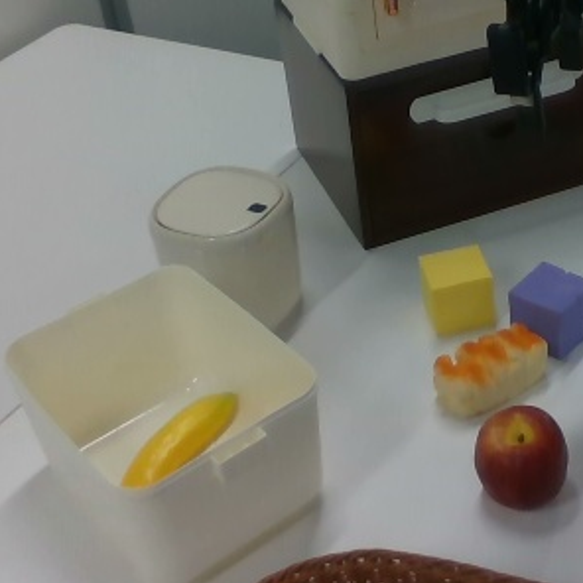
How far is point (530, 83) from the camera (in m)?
0.96
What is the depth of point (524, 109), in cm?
97.7
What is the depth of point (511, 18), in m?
0.94
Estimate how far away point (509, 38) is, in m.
0.93
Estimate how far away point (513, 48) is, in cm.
92.9
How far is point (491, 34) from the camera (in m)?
0.93
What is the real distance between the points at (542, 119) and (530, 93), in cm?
2.8
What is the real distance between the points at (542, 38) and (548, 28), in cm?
1.0
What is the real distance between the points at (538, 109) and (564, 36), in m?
0.10
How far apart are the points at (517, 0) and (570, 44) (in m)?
0.12
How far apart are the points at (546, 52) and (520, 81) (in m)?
0.04
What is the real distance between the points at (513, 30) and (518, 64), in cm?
2.7
